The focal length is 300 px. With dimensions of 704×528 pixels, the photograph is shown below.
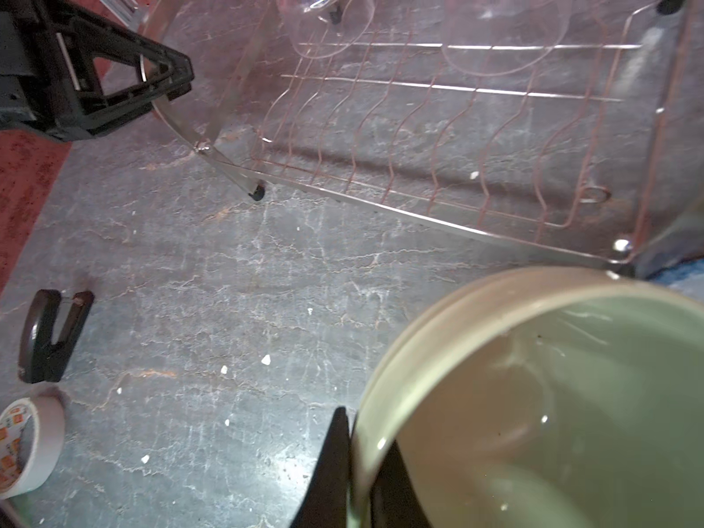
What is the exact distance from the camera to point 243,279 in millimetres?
313

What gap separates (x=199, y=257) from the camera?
34.3cm

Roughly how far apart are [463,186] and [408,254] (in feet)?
0.236

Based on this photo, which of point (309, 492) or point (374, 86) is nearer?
point (309, 492)

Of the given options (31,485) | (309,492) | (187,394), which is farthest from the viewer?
(31,485)

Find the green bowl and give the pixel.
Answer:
[578, 412]

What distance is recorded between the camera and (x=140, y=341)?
344 millimetres

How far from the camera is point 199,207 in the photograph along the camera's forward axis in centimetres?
36.4

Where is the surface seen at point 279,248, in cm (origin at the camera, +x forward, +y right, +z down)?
(30.6, -7.4, -1.5)

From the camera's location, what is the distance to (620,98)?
0.735ft

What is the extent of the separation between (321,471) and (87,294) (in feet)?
1.539

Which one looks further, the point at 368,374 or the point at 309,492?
the point at 368,374

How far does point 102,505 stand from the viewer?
0.306 m

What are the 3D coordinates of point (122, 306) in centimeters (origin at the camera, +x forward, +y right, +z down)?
(36.9, -28.3, 4.8)

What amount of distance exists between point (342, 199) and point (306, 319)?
11.2 centimetres

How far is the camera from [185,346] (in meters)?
0.319

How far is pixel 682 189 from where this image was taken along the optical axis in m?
0.198

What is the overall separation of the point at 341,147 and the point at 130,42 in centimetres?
17.8
